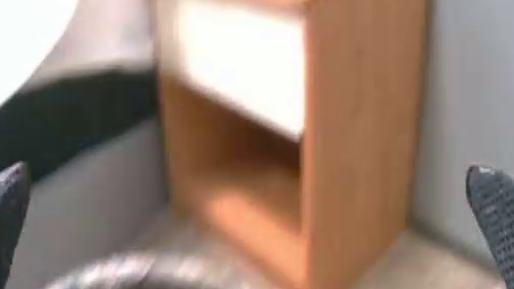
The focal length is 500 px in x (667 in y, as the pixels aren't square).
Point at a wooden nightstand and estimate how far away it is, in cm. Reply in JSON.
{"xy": [293, 51], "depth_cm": 64.0}
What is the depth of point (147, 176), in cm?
100.7
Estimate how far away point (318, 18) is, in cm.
63.5
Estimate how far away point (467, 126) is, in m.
0.848
